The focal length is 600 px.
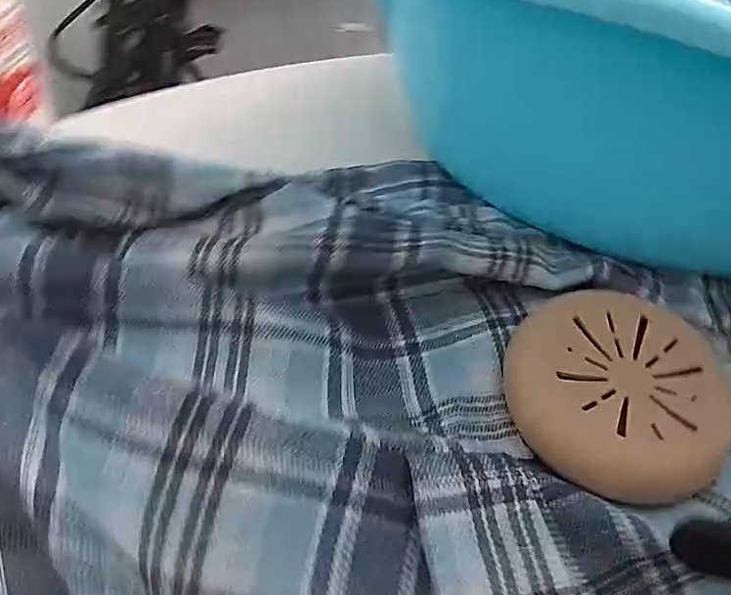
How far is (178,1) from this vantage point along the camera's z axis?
62.34 inches

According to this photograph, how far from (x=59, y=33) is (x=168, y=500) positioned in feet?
4.08

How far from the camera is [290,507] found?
0.14 meters

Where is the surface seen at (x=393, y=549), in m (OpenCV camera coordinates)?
(0.007, 0.063, 0.142)

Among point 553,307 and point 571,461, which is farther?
point 553,307

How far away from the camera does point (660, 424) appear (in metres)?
0.16

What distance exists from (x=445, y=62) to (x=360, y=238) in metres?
0.07

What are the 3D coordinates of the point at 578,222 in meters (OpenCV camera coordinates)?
(0.077, -0.030, 0.212)

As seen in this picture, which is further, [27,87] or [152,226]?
[27,87]

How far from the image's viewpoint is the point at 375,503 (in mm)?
147

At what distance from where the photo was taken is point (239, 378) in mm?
180

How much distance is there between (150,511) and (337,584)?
1.92 inches

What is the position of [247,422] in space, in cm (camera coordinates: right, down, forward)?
(-2.9, 3.0, 14.5)

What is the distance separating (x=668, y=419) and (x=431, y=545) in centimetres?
8.4

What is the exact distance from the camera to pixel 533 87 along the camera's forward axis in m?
0.18

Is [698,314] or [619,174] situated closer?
[619,174]

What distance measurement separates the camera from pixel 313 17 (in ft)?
8.41

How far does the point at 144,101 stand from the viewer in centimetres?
36.3

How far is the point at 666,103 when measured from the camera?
154mm

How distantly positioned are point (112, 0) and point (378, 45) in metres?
1.41

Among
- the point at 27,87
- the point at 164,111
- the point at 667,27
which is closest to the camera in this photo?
the point at 667,27

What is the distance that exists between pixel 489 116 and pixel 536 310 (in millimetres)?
70

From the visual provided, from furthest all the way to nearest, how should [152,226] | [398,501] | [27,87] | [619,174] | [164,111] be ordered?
[164,111] → [27,87] → [152,226] → [619,174] → [398,501]
